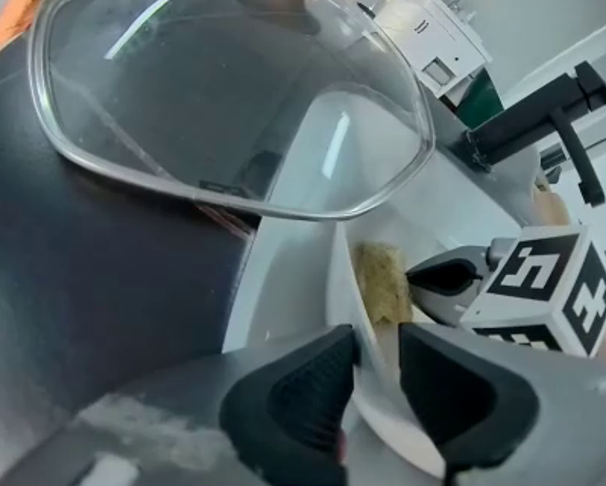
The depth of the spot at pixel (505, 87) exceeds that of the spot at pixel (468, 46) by 1.5 ft.
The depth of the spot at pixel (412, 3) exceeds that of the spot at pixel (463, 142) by 2.6 ft.
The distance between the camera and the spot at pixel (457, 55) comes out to 4.0 ft.
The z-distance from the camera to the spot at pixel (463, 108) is 5.4 ft.
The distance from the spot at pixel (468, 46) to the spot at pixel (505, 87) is 3.6 ft.
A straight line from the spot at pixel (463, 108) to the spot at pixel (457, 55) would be 1.9 ft long.
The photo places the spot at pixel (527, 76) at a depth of 4.4 ft.
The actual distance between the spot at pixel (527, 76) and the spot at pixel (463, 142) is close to 9.8 ft.
